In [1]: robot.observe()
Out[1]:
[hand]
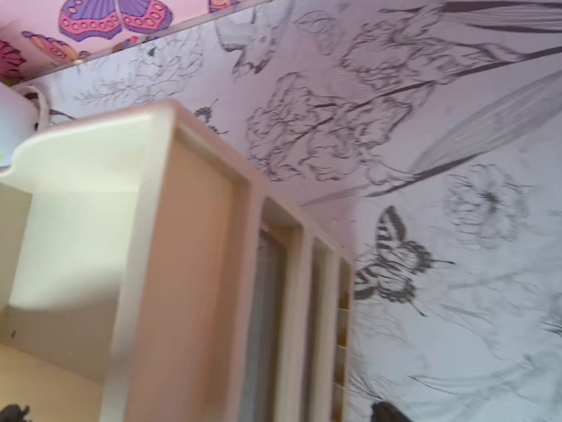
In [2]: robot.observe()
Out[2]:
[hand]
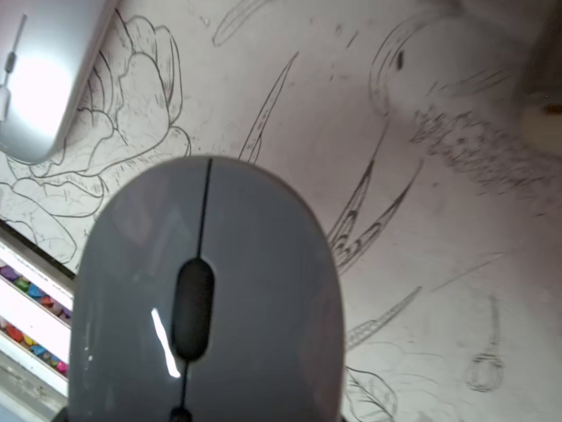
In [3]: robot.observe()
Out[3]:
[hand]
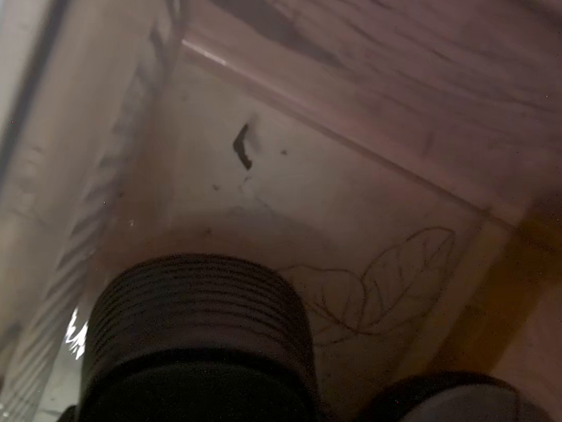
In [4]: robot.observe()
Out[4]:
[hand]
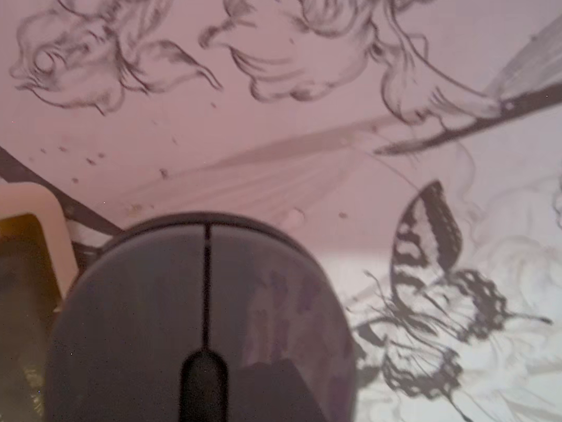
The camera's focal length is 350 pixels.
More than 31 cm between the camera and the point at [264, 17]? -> No.
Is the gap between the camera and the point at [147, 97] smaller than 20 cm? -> Yes.
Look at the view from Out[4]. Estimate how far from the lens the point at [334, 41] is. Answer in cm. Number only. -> 13.5
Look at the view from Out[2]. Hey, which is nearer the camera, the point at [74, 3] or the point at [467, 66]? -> point at [74, 3]
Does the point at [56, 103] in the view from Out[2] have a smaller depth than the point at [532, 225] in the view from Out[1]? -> Yes.
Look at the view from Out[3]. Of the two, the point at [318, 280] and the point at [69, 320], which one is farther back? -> point at [318, 280]
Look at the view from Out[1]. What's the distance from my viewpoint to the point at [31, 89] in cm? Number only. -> 59.2
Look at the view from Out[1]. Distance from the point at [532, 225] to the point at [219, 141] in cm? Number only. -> 28.9
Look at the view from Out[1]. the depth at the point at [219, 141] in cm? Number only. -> 11.2
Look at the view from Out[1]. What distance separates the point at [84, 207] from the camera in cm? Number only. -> 18.8
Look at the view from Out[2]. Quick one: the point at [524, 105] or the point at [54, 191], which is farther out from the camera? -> point at [524, 105]
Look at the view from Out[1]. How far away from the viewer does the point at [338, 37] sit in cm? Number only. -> 41.2
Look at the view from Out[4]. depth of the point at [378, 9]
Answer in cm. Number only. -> 13.6
